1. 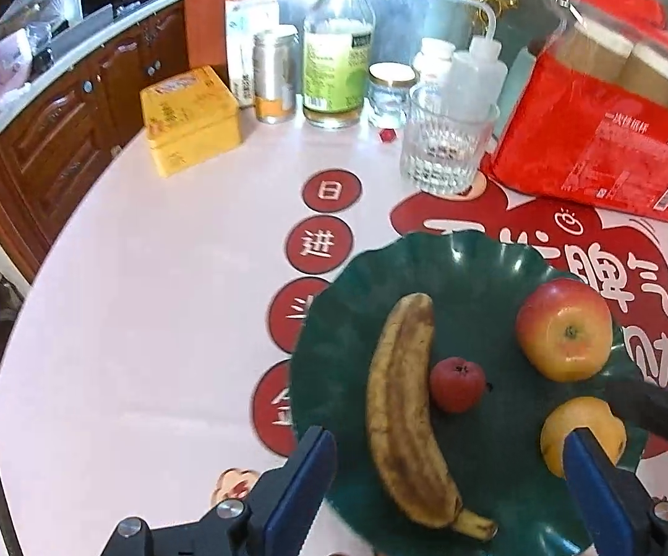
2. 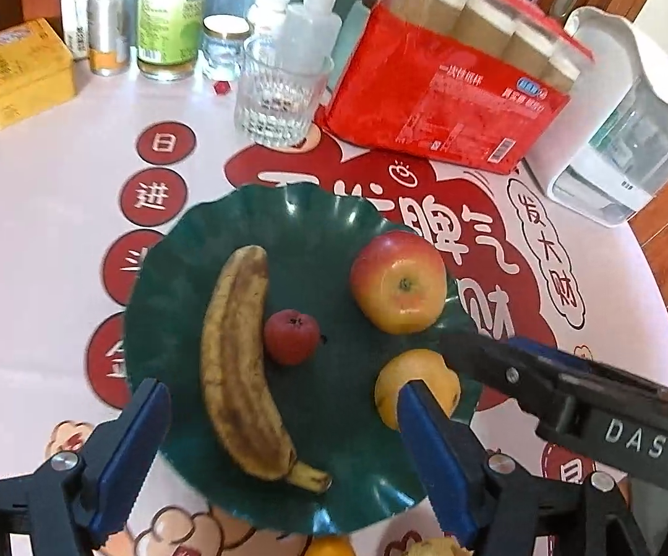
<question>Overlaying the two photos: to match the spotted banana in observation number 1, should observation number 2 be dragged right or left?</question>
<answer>right</answer>
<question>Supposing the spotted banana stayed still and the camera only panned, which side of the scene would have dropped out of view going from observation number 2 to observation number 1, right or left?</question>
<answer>right</answer>
